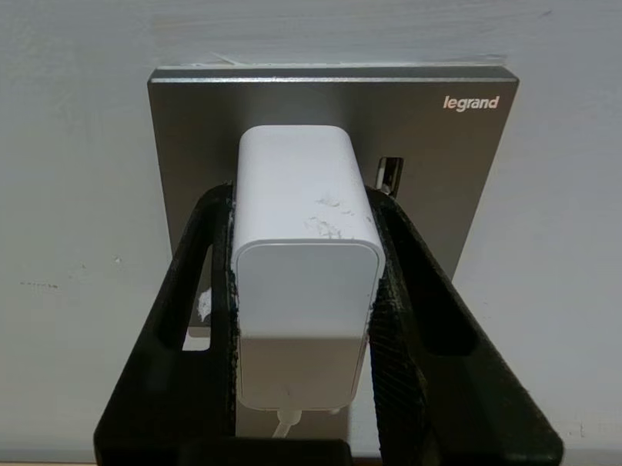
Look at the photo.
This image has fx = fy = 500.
Is it the case that pixel column 468, row 430 is closer to the camera than pixel column 70, row 324? Yes
What's the depth of pixel column 473, row 42 in this frame? 13.5 cm
At what distance from the camera does pixel column 560, row 249 appear? 18.5 cm
Which one's nearer, pixel column 406, row 307 or pixel column 64, row 35? Pixel column 406, row 307
Estimate the camera's range to pixel column 416, row 2. 12.8 cm
